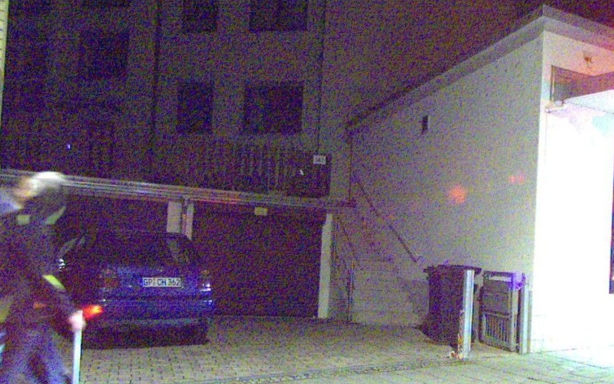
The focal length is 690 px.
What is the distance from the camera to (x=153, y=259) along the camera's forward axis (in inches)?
375

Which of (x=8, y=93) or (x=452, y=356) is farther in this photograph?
(x=8, y=93)

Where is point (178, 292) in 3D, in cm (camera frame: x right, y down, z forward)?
(-154, 117, 827)

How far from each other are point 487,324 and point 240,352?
148 inches

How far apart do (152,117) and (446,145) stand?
408 inches

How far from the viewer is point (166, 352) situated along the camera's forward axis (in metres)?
7.81

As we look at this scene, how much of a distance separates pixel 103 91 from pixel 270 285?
9.01 meters

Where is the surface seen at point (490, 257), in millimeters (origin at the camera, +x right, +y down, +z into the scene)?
(2617, 910, 9829)

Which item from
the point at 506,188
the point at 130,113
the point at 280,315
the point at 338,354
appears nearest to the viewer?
the point at 338,354

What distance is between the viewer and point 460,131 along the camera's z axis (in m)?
11.1

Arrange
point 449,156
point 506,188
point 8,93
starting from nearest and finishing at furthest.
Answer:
point 506,188, point 449,156, point 8,93

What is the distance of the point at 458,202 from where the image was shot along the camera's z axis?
10.9m

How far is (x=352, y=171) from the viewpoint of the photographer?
53.9 feet

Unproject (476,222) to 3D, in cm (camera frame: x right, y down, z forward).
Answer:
(254, 44, 1032)

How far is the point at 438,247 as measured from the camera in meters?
11.6

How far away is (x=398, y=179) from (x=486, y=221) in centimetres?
363

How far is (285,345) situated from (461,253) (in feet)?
11.8

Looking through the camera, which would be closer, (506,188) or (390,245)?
(506,188)

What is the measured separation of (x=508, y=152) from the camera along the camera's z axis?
9614 millimetres

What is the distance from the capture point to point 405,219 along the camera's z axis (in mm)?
13009

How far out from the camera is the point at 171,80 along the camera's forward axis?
1950 centimetres

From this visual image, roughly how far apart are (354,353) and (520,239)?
277cm

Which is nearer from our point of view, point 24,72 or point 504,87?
point 504,87
